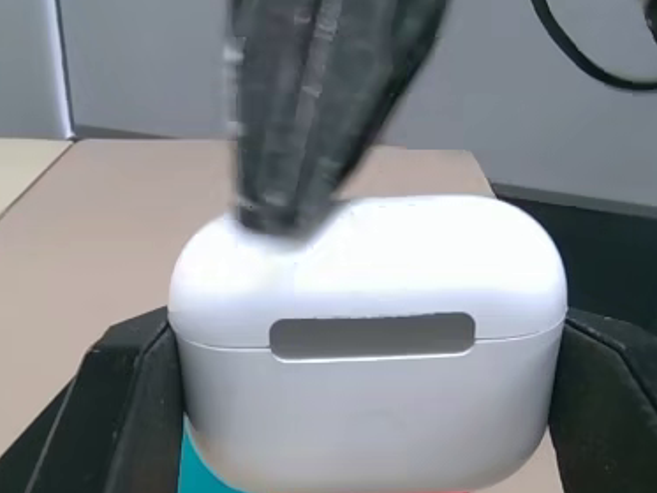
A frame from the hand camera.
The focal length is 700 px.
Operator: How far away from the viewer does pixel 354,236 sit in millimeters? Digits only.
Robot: 84
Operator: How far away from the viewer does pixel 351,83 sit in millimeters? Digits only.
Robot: 79
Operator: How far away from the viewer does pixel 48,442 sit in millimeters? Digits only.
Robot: 65
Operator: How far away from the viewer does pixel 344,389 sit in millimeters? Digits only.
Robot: 85
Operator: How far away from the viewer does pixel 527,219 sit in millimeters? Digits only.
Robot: 88
